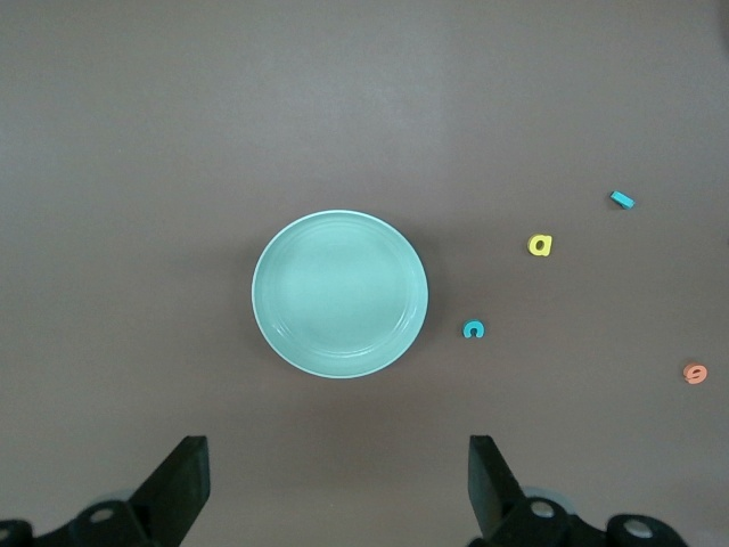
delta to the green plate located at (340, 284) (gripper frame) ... Left: 2cm, then up: 2cm, then forward: 35cm.
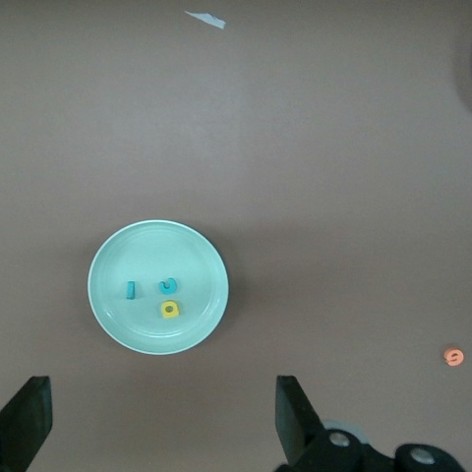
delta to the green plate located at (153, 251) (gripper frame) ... Left: 4cm, then up: 1cm, then forward: 39cm.
